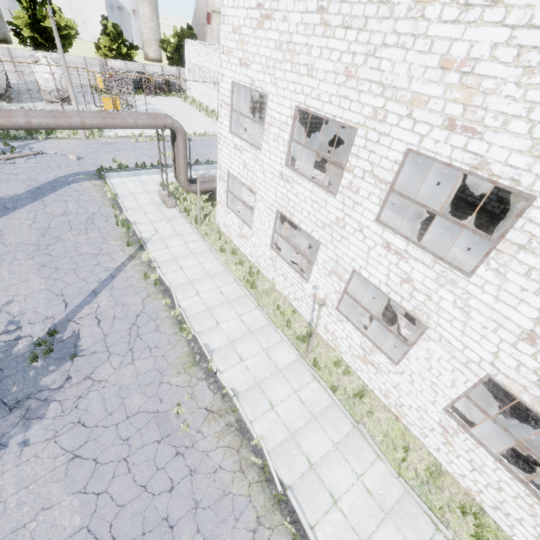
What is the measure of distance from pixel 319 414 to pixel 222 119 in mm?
13733

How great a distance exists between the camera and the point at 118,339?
10250 millimetres

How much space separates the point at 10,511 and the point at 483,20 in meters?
14.7

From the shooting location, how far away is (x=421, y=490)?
26.2 ft

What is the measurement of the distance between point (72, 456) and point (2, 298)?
7551mm

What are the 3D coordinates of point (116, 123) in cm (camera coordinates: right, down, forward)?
(-783, -744, 1373)

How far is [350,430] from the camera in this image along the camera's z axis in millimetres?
8977

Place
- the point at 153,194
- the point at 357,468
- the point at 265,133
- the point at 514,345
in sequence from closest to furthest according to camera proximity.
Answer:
1. the point at 514,345
2. the point at 357,468
3. the point at 265,133
4. the point at 153,194

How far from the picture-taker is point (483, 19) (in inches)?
199

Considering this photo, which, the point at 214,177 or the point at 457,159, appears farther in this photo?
the point at 214,177

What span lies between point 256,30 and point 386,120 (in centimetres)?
659

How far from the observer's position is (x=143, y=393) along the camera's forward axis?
8.91 m

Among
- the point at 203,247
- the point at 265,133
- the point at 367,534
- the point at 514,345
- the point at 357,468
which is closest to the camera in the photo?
the point at 514,345

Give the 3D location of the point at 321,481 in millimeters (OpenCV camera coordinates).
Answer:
(1473, 6100, 7793)

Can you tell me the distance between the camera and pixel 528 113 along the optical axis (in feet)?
16.2

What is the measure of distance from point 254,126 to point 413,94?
10.1 metres

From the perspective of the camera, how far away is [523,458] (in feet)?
28.6

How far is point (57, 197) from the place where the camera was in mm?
17172

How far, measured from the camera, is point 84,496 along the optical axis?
6820mm

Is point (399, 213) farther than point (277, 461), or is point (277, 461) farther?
point (399, 213)

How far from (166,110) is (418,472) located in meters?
45.8

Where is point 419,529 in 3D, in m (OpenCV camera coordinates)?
(4.05, 7.02, 7.30)

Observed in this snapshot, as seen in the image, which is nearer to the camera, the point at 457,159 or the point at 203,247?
the point at 457,159
